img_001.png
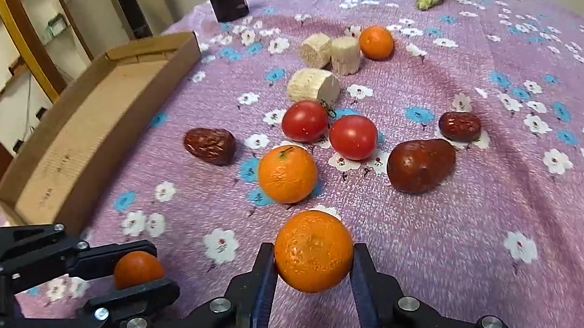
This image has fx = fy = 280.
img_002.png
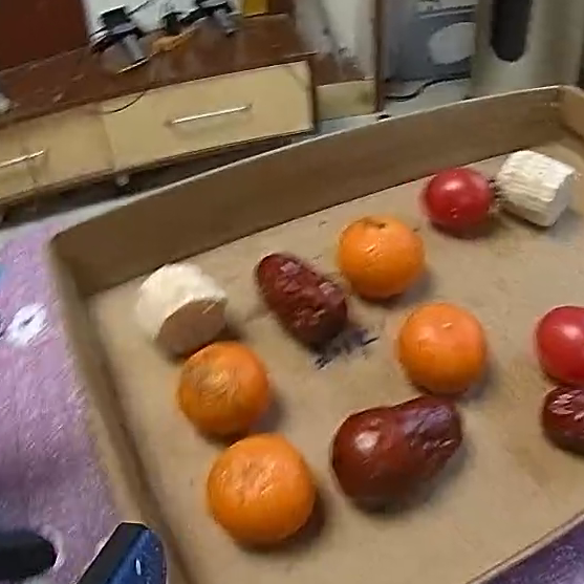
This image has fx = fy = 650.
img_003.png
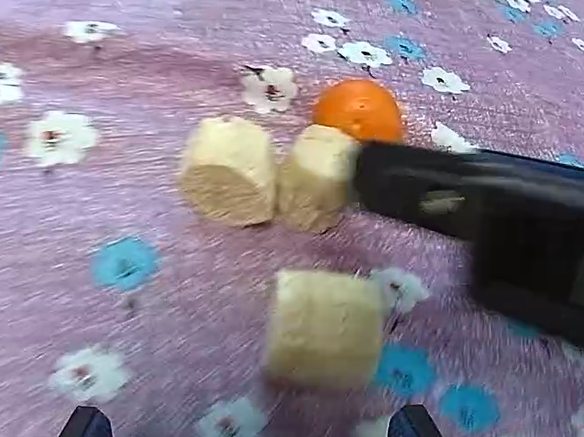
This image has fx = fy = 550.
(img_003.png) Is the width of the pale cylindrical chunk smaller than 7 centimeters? yes
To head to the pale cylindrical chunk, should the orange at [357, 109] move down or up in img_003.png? down
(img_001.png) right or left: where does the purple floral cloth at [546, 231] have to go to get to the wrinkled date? left
